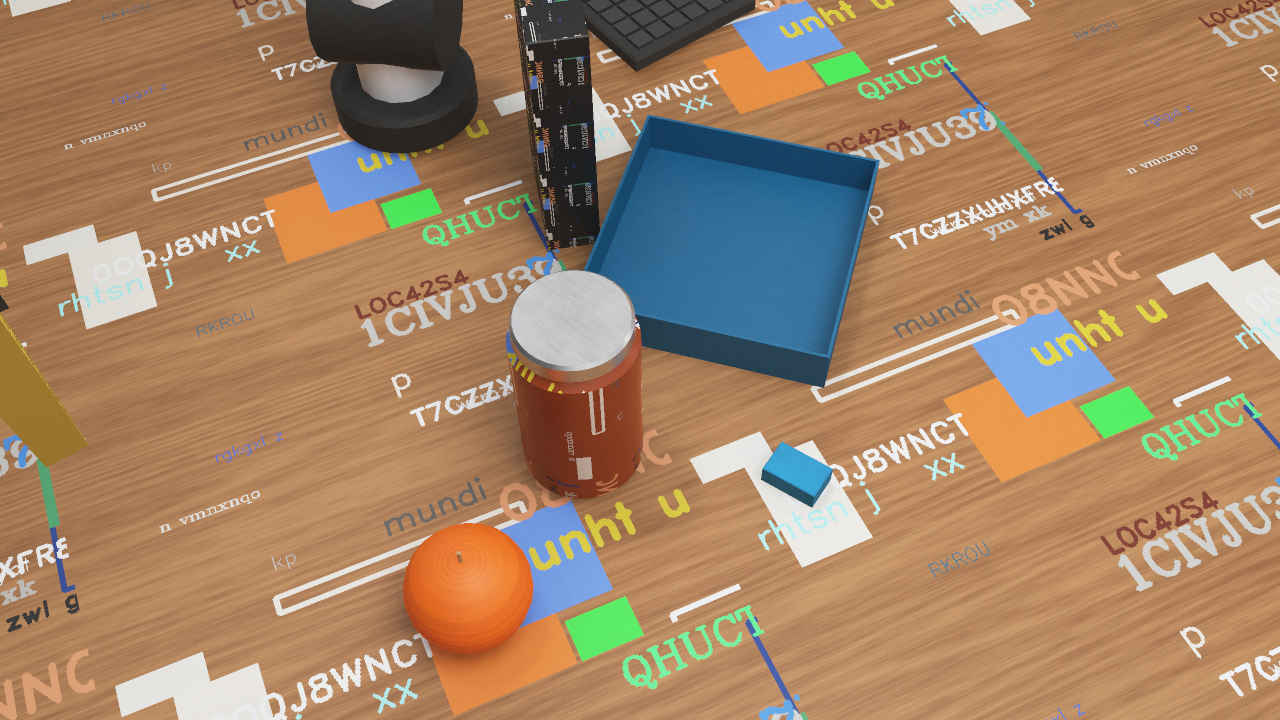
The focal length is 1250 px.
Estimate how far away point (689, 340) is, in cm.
86.1
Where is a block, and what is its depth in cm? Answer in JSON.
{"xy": [796, 474], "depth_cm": 80.2}
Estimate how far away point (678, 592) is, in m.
0.773
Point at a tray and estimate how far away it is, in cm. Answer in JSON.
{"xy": [736, 246], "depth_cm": 93.1}
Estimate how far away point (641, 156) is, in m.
0.968
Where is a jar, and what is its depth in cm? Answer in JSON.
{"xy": [577, 382], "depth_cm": 70.6}
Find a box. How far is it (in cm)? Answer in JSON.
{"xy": [560, 117], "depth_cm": 82.8}
